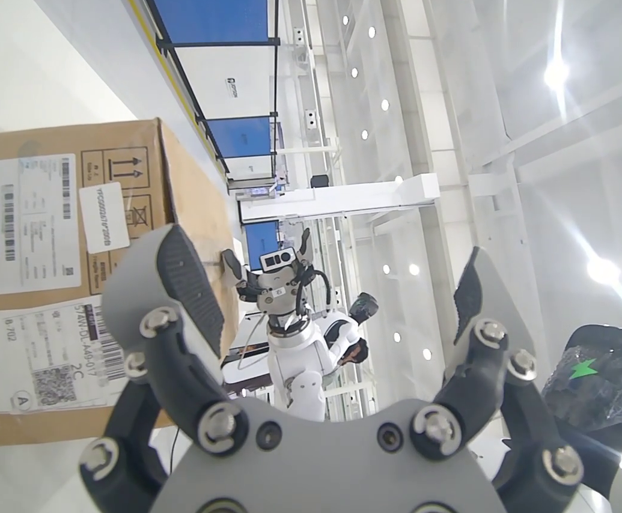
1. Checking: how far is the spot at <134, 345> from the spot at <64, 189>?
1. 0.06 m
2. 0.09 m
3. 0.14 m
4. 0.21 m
4
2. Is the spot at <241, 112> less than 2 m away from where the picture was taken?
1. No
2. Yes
1
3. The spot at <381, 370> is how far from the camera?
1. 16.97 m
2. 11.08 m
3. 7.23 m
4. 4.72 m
3
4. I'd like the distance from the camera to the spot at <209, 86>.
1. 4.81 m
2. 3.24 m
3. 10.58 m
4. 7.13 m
2
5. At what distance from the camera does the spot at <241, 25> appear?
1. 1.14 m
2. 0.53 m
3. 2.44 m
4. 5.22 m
3
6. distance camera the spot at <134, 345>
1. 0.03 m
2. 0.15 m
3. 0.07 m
3
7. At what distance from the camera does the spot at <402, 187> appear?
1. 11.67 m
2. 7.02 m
2
